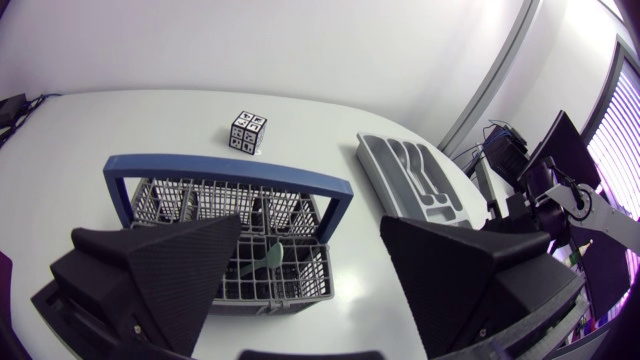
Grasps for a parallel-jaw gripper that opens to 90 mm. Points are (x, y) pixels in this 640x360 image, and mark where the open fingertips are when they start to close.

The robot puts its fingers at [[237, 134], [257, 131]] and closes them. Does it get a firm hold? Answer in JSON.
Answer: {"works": false, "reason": "too_narrow"}

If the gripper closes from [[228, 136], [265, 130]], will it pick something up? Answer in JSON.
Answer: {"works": true}

